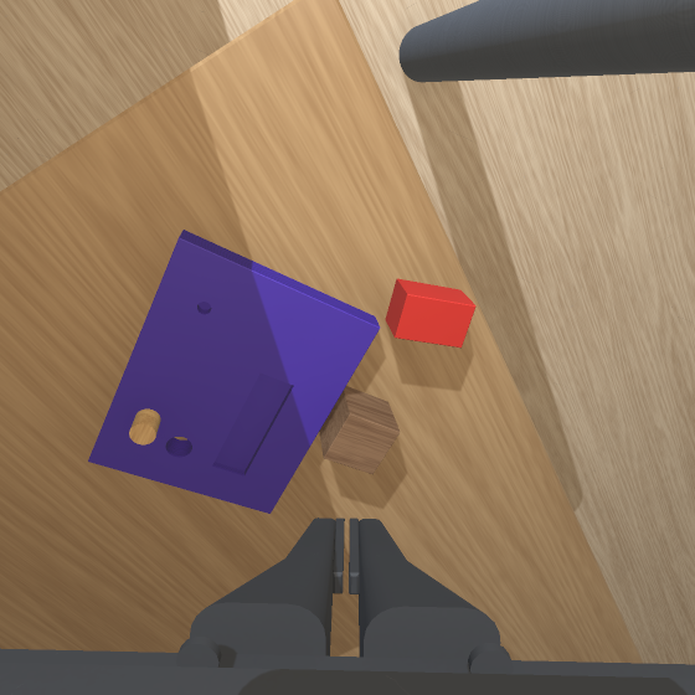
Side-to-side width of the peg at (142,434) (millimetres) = 16 mm
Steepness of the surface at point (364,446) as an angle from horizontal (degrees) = 0 deg
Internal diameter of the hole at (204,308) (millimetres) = 8 mm
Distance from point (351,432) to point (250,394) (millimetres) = 74 mm
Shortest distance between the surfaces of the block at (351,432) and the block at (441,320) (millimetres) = 58 mm
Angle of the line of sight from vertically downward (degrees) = 28 deg
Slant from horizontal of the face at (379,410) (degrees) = 90 deg
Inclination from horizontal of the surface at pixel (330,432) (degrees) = 89 deg
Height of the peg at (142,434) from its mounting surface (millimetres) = 17 mm
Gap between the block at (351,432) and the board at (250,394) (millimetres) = 4 mm
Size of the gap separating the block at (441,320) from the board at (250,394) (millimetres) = 8 mm
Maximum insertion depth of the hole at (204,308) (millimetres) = 8 mm
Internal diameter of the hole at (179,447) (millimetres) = 18 mm
